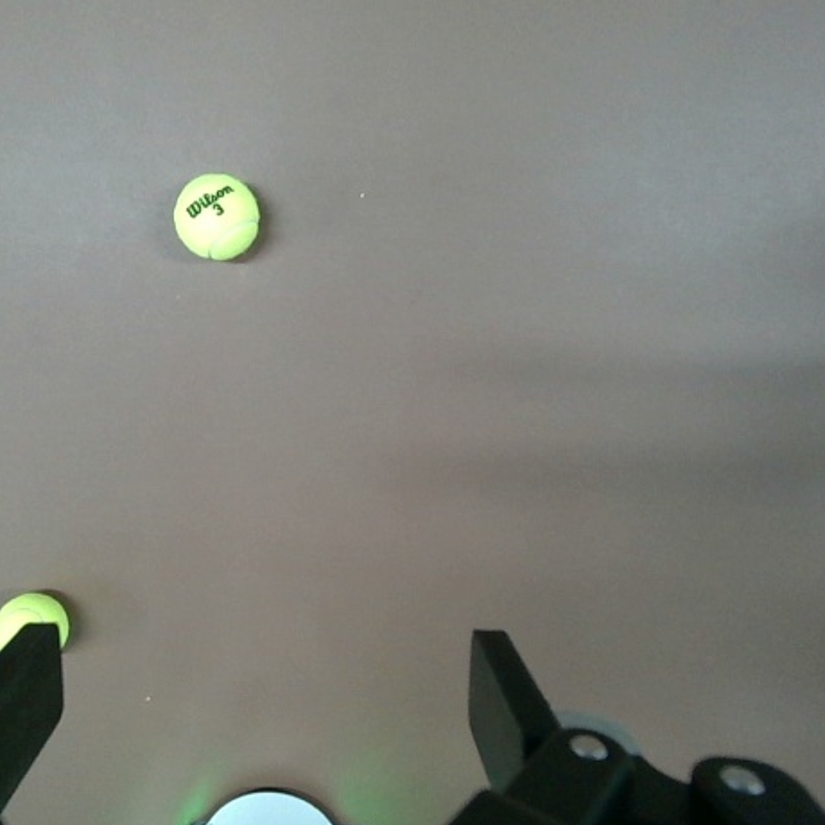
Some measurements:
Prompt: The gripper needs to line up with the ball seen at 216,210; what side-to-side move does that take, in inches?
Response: Left by 2.5 in

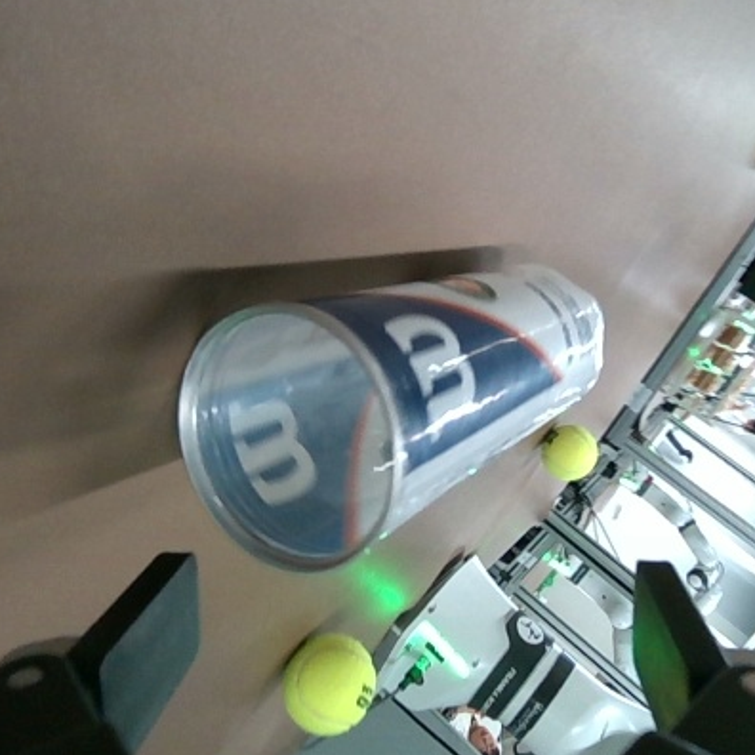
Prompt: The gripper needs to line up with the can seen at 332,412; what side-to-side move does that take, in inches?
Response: Left by 1.1 in

